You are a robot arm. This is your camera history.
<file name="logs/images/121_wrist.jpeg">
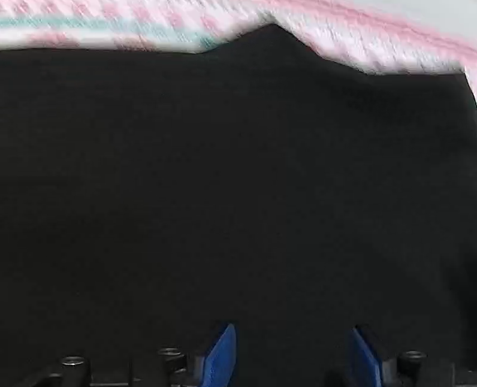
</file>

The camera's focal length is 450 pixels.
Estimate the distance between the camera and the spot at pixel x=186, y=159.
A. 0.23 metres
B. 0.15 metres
A
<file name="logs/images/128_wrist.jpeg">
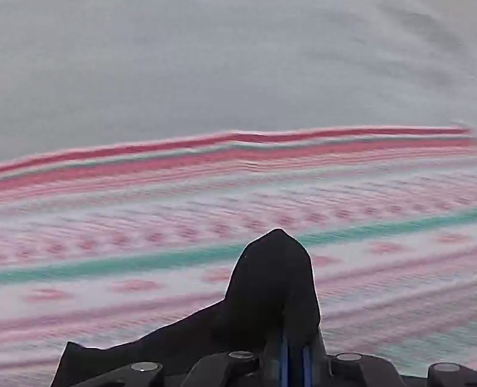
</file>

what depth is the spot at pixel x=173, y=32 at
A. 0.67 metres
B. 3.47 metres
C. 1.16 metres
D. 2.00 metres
A
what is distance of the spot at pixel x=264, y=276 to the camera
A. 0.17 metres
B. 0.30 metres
A
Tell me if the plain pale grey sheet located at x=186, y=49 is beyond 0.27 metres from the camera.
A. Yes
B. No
A
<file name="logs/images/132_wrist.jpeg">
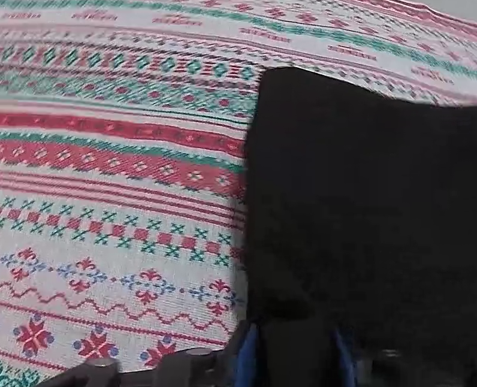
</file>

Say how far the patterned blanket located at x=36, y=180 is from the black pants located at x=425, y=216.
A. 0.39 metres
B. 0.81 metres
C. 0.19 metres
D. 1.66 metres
C
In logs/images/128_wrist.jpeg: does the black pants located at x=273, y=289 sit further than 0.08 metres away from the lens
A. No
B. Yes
B
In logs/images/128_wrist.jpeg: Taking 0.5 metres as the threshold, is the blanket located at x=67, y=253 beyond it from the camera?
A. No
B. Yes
A
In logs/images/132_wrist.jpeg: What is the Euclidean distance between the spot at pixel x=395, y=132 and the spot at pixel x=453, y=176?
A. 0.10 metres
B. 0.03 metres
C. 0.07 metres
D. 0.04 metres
D
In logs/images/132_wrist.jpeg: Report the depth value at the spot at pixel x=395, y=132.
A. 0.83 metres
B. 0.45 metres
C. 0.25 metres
C
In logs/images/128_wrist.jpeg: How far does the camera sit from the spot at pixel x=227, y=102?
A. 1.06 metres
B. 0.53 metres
B
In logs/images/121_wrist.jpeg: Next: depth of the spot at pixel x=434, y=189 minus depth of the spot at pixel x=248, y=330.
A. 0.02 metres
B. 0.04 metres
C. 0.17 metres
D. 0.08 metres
D
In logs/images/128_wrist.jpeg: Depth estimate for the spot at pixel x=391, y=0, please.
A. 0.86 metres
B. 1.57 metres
A
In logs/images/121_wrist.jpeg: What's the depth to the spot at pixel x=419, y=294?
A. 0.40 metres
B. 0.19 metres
B
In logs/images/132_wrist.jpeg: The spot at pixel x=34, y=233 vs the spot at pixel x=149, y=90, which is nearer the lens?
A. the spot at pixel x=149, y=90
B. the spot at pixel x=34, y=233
B
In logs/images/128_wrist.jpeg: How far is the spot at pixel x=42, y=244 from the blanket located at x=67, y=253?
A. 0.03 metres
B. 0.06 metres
A
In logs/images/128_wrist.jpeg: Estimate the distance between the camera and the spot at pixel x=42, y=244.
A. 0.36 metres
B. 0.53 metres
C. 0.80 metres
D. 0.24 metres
A
